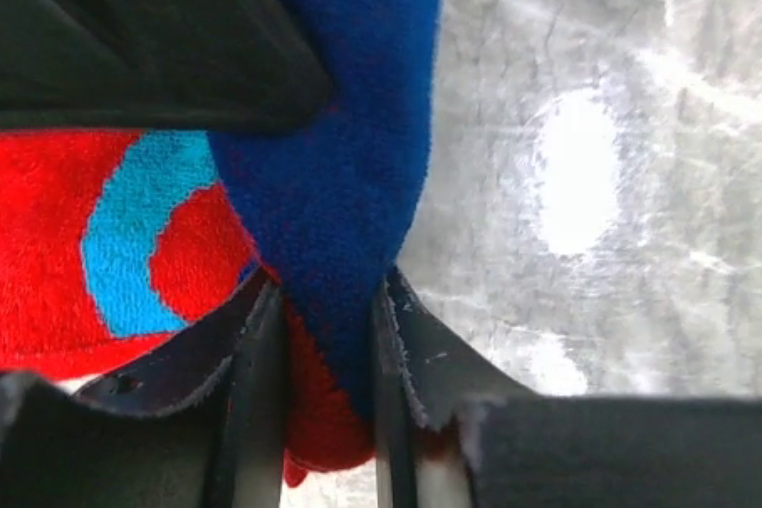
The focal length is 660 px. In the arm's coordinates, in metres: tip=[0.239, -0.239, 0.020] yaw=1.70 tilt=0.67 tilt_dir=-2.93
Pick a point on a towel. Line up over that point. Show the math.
Towel: at (52, 254)
Where the gripper would land: (335, 268)
Error right in the picture: about -0.071 m
Error up in the picture: about -0.001 m
Picture right, in the arm's axes = (cos(yaw), sin(yaw)) = (cos(1.70), sin(1.70)) = (-0.129, 0.992)
Picture up, in the arm's axes = (-sin(yaw), cos(yaw)) = (-0.992, -0.129)
Move = error right * picture right + error up * picture up = -0.071 * (-0.129, 0.992) + (-0.001) * (-0.992, -0.129) = (0.010, -0.070) m
Goal = tip + move = (0.239, -0.239) + (0.010, -0.070) = (0.249, -0.309) m
Distance to move = sqrt(0.010^2 + (-0.070)^2) = 0.071 m
Lined up already (within 0.02 m)? 0.071 >= 0.02, so no
